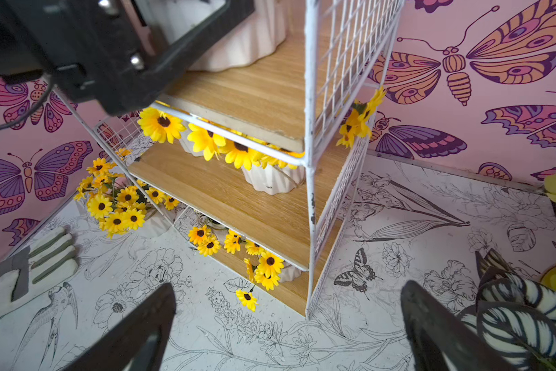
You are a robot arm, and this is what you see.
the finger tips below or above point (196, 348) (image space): above
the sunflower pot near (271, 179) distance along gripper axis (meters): 0.15
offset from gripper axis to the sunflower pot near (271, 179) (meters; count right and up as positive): -0.02, -0.04
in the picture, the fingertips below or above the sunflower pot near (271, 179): below
